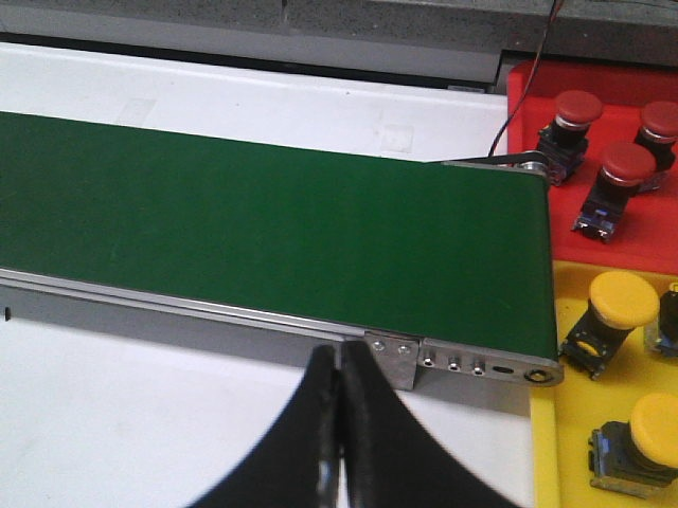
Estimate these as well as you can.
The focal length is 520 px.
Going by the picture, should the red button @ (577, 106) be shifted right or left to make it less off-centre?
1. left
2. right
1. left
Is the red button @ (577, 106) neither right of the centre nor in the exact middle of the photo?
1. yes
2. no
2. no
